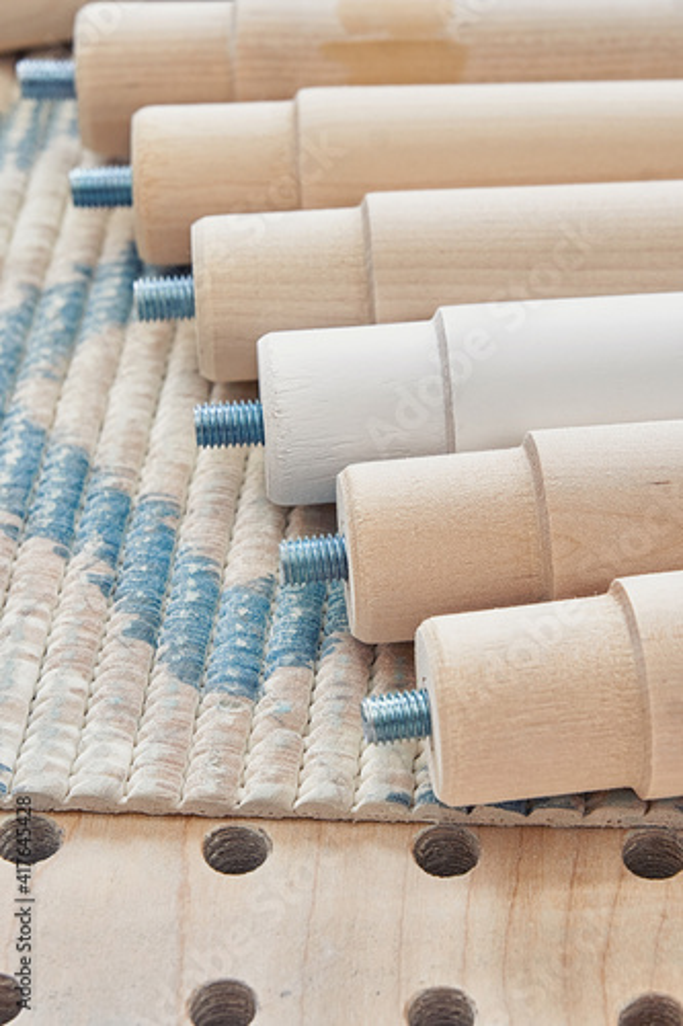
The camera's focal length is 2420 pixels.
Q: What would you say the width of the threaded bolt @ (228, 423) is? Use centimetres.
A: 1 centimeter.
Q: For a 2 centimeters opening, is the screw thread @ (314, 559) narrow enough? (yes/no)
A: Yes.
